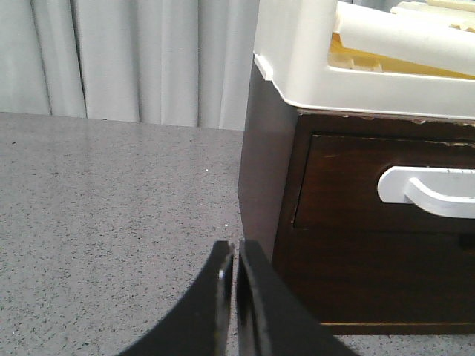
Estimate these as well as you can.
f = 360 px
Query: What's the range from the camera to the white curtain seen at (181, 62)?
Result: 711 mm
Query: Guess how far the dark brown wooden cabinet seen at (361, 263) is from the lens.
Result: 303 mm
